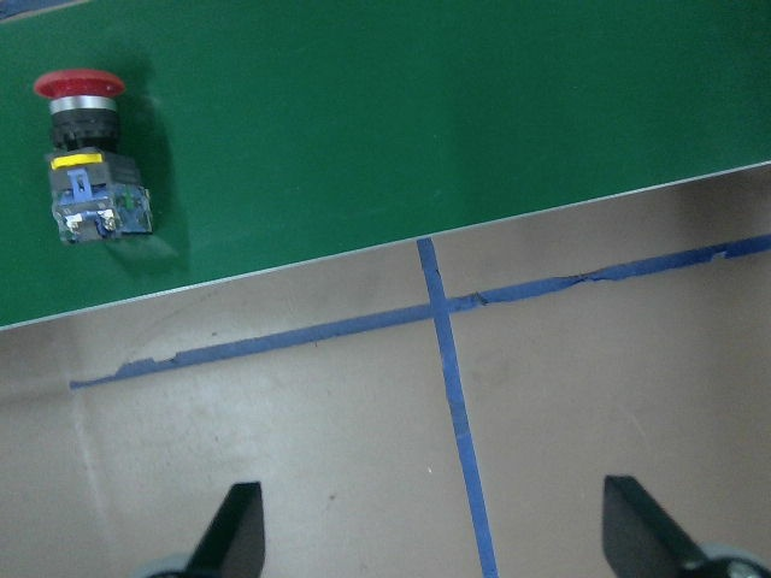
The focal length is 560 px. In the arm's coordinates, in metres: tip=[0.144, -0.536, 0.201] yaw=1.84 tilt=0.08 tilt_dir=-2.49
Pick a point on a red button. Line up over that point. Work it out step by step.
Red button: at (78, 81)
Where the gripper would land: (417, 366)
Gap right in the picture ≈ -0.159 m
Gap up in the picture ≈ 0.157 m
Picture right, in the arm's axes = (cos(yaw), sin(yaw)) = (cos(1.84), sin(1.84)) = (-0.266, 0.964)
Picture up, in the arm's axes = (-sin(yaw), cos(yaw)) = (-0.964, -0.266)
Move = gap right × picture right + gap up × picture up = -0.159 × (-0.266, 0.964) + 0.157 × (-0.964, -0.266) = (-0.109, -0.195) m
New position = tip + move = (0.144, -0.536) + (-0.109, -0.195) = (0.035, -0.731) m
Length of the move = √((-0.109)² + (-0.195)²) = 0.223 m
Lined up before the move (within 0.02 m)? 0.223 ≥ 0.02, so no
